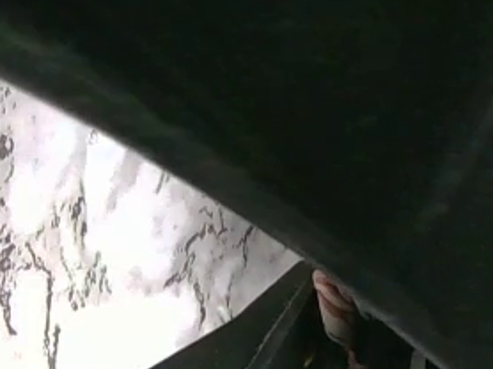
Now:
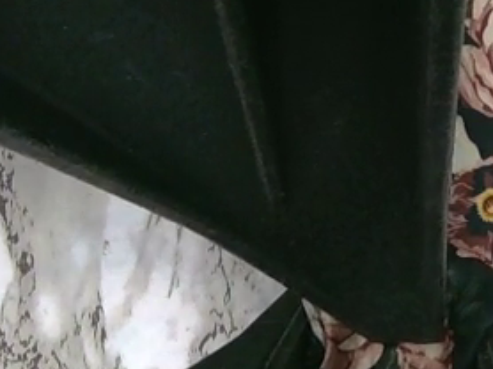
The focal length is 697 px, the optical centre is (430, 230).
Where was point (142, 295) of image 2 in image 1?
[129, 188]
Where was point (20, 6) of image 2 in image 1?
moved
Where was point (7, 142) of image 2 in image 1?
moved
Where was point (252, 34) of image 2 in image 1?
moved
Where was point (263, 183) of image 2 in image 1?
moved
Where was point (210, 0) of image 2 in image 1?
moved
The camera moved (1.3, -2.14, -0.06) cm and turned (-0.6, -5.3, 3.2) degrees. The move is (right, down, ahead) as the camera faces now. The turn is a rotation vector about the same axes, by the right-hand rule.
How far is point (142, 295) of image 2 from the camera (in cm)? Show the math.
Match in image 1: (129, 188)
Lens distortion: small
Corrected for the turn = (129, 188) rotated by (0.6, 5.3, -3.2) degrees = (201, 197)
Parallax in y = 197 − 295 = -98 px
Pixels from centre = 197 − 230 = -33 px
Depth = (focal length × move down − pixels from centre × move ahead) ÷ parallax = (697 × (-2.14) − (-33) × (-0.06)) ÷ (-98) = (-1491.58 − 1.98) ÷ (-98) = -1493.56 ÷ (-98) = 15.2 cm
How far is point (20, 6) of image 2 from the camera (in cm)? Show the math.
Match in image 1: it moved, so can't triangulate
Depth ≈ 7.2 cm
